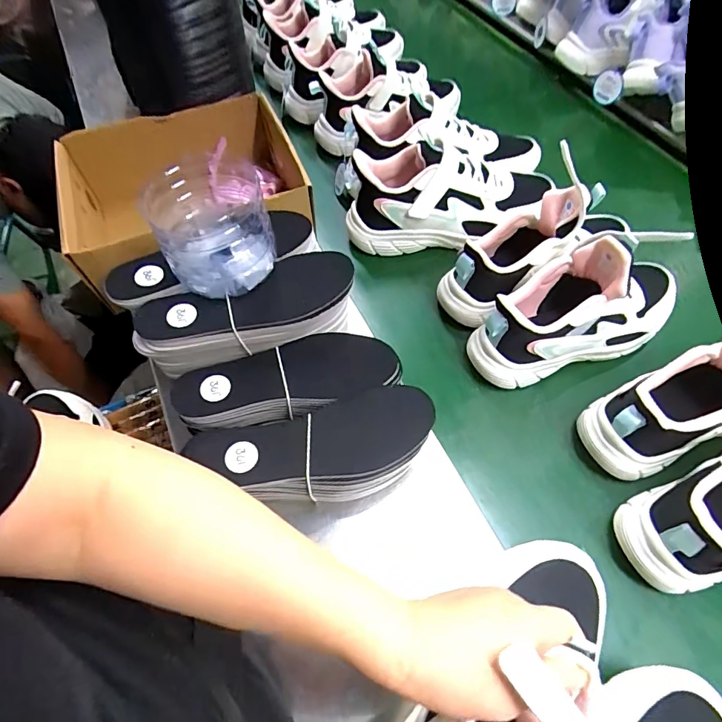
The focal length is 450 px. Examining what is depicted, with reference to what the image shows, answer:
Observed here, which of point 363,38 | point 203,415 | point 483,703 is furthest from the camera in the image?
point 363,38

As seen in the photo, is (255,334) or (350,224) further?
(350,224)

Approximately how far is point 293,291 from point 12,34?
77.31 inches

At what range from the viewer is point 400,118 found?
1.953 feet

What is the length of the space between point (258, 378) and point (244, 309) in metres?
0.07

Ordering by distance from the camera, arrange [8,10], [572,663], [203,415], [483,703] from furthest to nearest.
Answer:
1. [8,10]
2. [203,415]
3. [572,663]
4. [483,703]

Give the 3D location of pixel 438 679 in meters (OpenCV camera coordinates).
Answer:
(0.038, 0.155, 0.220)

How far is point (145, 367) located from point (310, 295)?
889 millimetres

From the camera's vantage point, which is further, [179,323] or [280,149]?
[280,149]

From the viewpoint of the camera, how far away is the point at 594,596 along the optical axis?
327mm

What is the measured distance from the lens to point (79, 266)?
1.507 ft

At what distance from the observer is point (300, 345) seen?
1.473 ft

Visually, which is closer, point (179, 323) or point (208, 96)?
point (179, 323)

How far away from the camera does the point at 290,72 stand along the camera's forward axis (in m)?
0.73

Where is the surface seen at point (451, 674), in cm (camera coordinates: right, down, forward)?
(4.4, 15.3, 22.0)

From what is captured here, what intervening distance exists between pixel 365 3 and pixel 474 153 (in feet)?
1.68

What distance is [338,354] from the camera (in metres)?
0.44

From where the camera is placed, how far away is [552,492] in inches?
17.57

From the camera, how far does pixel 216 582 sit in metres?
0.22

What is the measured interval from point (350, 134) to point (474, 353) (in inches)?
13.70

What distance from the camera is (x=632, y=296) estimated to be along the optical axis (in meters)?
0.48

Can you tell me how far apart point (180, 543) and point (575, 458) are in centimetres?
39.1

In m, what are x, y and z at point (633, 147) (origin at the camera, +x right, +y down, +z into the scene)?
(0.450, -0.353, 0.745)
